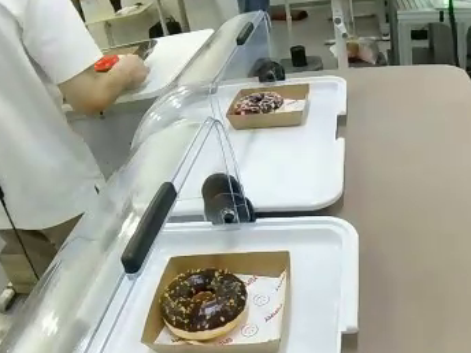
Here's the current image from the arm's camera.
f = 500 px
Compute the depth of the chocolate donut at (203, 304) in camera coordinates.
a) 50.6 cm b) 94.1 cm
a
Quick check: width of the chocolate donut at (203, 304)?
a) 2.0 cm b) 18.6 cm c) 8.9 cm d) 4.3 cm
c
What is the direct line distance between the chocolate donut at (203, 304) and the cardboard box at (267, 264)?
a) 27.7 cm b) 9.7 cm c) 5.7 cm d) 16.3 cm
b
